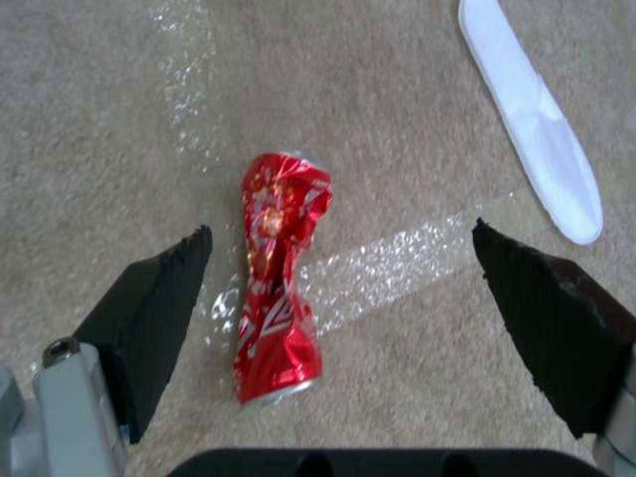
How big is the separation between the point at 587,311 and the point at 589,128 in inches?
20.14

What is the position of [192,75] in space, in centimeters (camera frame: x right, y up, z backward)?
(-9.4, 9.2, -24.1)

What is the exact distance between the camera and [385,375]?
10.67 inches

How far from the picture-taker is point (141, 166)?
0.716 ft

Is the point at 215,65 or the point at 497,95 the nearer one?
the point at 215,65

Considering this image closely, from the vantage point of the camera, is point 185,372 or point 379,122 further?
point 379,122

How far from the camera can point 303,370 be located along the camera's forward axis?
187mm

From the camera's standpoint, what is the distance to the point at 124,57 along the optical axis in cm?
22.4

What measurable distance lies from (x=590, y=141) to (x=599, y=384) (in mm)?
508

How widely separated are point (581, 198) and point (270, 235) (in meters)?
0.409

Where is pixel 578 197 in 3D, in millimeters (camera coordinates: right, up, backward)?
(322, 38, -398)

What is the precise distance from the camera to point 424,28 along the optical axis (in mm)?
349

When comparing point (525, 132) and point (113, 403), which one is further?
point (525, 132)

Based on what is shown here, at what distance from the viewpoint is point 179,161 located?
229mm

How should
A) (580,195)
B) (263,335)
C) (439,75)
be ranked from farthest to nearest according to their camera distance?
(580,195) → (439,75) → (263,335)

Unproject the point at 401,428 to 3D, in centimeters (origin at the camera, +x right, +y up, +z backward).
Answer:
(7.0, -11.9, -27.0)

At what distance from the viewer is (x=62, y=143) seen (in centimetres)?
20.2

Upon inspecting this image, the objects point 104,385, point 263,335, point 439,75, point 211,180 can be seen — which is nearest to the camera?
point 104,385

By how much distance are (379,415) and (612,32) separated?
0.622 meters

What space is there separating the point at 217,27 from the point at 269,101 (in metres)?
0.058

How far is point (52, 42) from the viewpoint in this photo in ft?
0.683

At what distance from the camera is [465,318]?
31.4 centimetres

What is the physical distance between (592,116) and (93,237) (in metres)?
0.613
